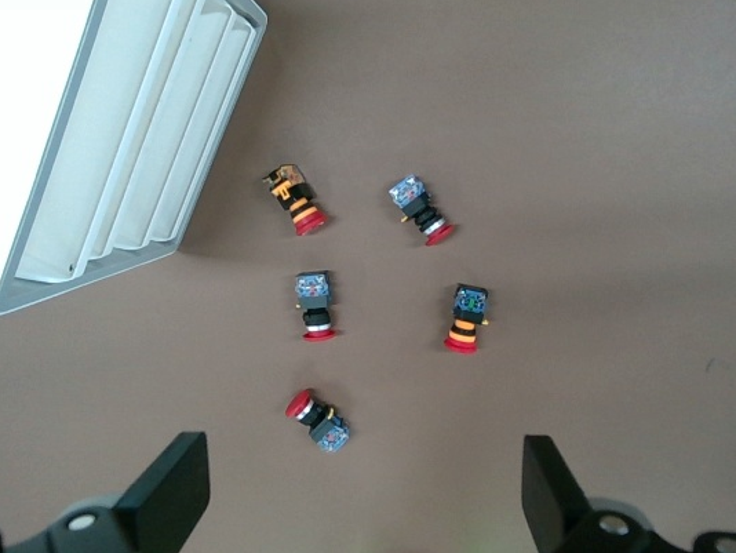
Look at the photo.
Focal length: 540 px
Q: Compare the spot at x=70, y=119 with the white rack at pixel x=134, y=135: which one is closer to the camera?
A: the spot at x=70, y=119
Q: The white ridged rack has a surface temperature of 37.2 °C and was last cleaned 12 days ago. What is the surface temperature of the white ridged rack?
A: 37.2 °C
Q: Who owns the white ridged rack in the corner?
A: I can't tell from the photo who owns it.
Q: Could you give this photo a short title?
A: Little Banded Objects Beside a White Rack
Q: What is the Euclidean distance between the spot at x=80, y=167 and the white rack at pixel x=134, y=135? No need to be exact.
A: 7cm
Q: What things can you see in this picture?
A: Small banded objects, a white ridged rack, gripper fingers
